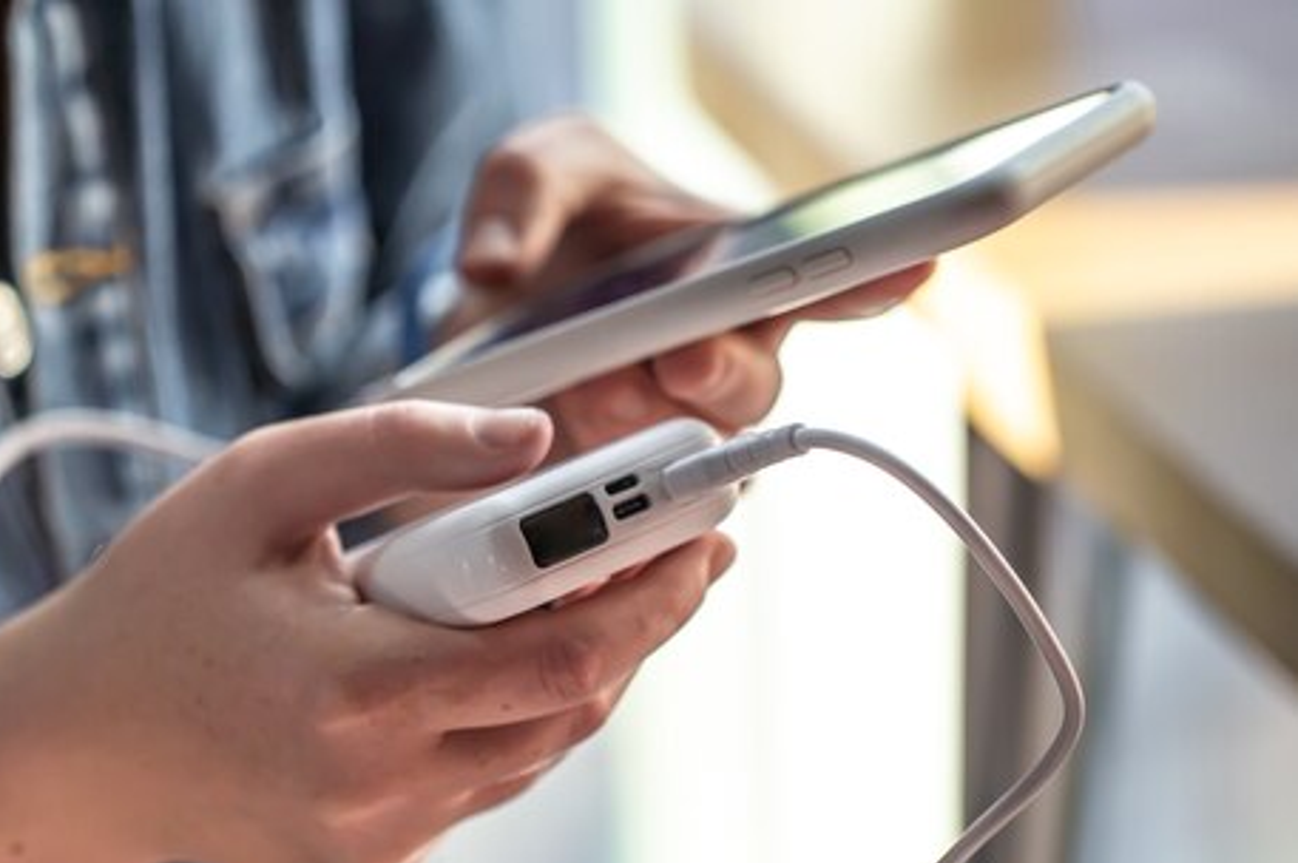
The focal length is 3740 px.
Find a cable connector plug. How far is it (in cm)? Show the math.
Location: (734, 461)
Opposite edges: (663, 486), (802, 430)
Size in the image = √((802 − 663)² + (486 − 430)²) = 150 px
True size ≈ 2.5 cm
Depth = focal length × true size ÷ size in the image = 3740 × 2.5 ÷ 150 = 62.3 cm
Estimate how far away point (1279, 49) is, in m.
0.95
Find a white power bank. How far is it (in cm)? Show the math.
Location: (543, 532)
Opposite edges: (364, 594), (731, 486)
Size in the image = √((731 − 364)² + (594 − 486)²) = 383 px
True size ≈ 6.4 cm
Depth = focal length × true size ÷ size in the image = 3740 × 6.4 ÷ 383 = 62.5 cm
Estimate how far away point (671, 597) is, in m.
0.64
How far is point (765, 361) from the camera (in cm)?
72.9
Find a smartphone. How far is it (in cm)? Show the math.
Location: (779, 254)
Opposite edges: (364, 396), (1154, 112)
Size in the image = √((1154 − 364)² + (396 − 112)²) = 839 px
True size ≈ 15.4 cm
Depth = focal length × true size ÷ size in the image = 3740 × 15.4 ÷ 839 = 68.6 cm
